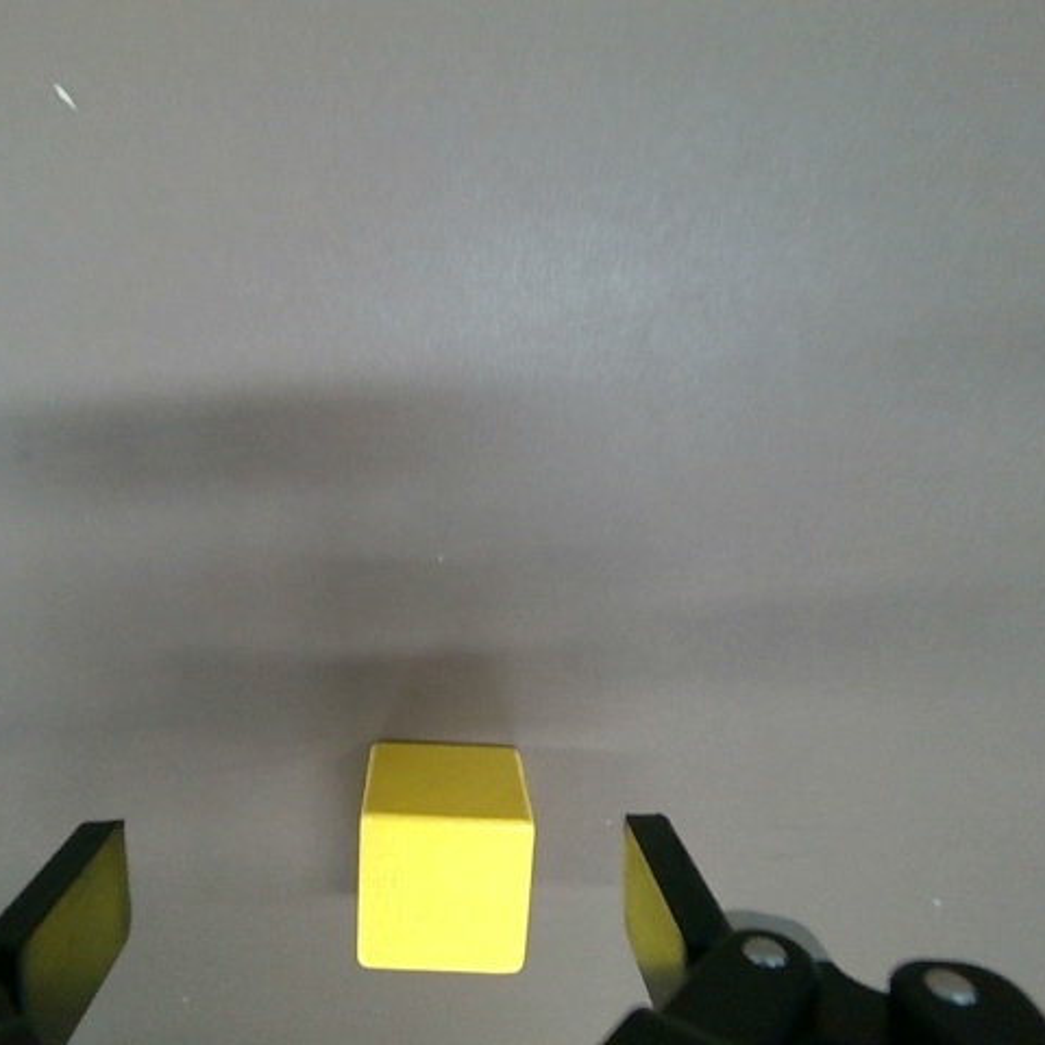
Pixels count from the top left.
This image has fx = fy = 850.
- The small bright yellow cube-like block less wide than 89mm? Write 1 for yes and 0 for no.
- 1
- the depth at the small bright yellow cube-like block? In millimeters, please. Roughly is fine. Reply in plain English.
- The depth at the small bright yellow cube-like block is 230mm.
